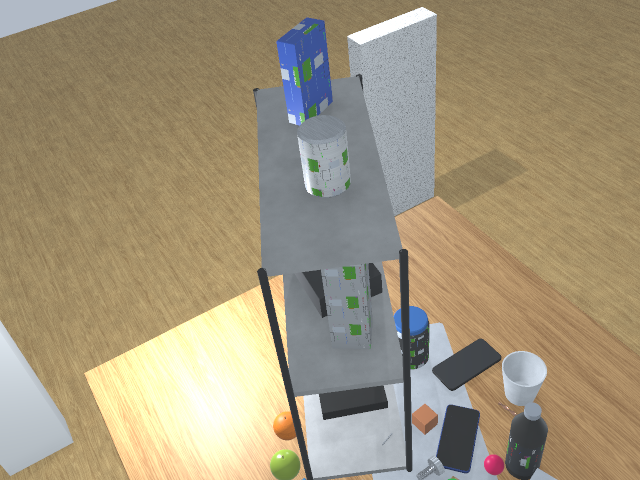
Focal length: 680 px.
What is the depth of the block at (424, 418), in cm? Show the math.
Actual size ~ 4.9 cm
Opposite edges: (416, 410), (433, 427)
Apparent size = sqrt((433 - 416)**2 + (427 - 410)**2) = 24 px
Depth = focal length * actual size / apparent size = 680 * 4.9 / 24 = 138.8 cm
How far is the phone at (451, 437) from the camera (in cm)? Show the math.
Actual size ~ 7.1 cm
Opposite edges: (440, 435), (474, 442)
Apparent size = sqrt((474 - 440)**2 + (442 - 435)**2) = 35 px
Depth = focal length * actual size / apparent size = 680 * 7.1 / 35 = 137.9 cm
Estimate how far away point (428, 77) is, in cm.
261.6
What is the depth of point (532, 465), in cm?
130.6
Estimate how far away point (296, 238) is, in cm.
100.8
